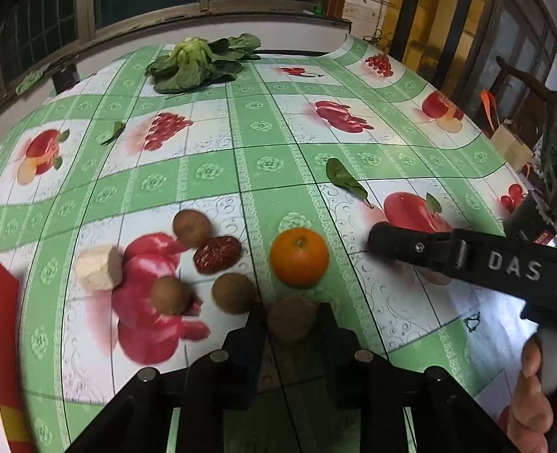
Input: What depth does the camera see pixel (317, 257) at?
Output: Somewhere near 122 millimetres.
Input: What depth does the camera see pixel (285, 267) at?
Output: Somewhere near 122 millimetres.
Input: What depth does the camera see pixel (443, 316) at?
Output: Somewhere near 127 millimetres.
